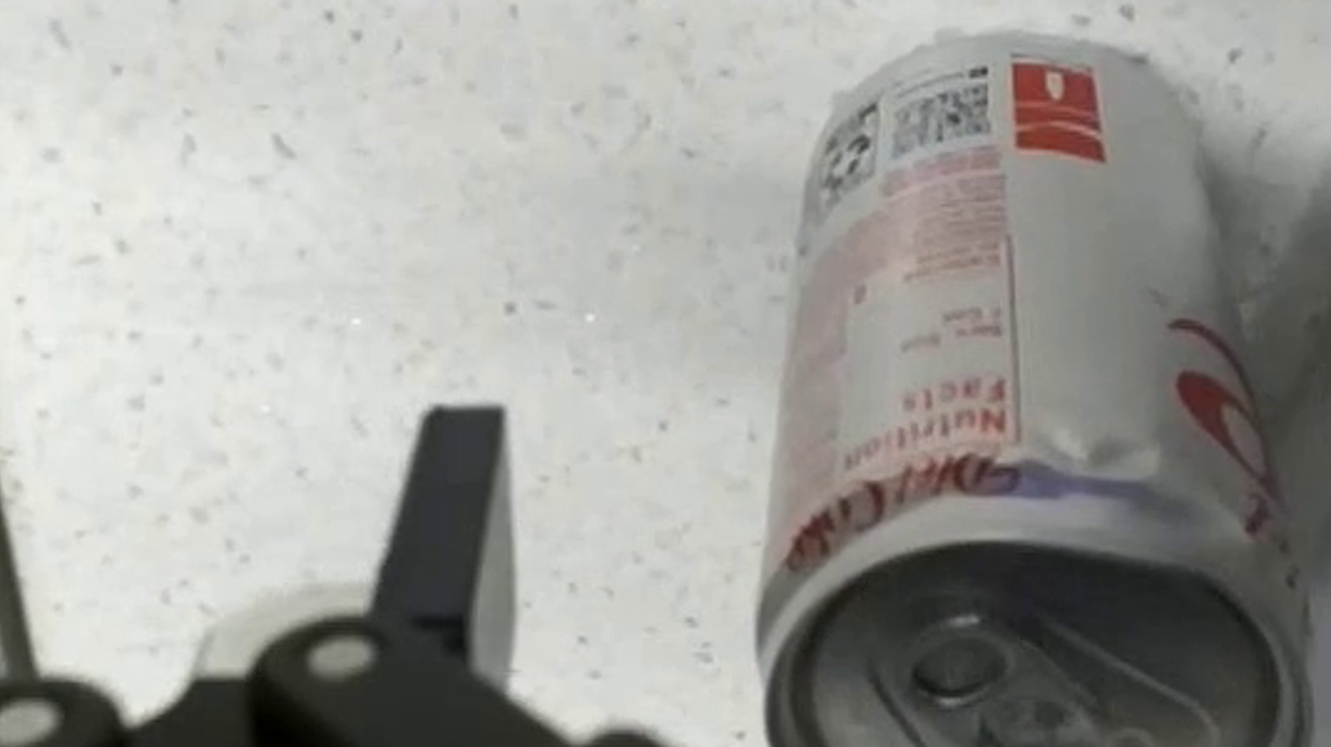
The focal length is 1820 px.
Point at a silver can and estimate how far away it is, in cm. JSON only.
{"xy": [1033, 603], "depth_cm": 17.4}
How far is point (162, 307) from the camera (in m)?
0.301
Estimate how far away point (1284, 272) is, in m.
0.269
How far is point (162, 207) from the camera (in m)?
0.290
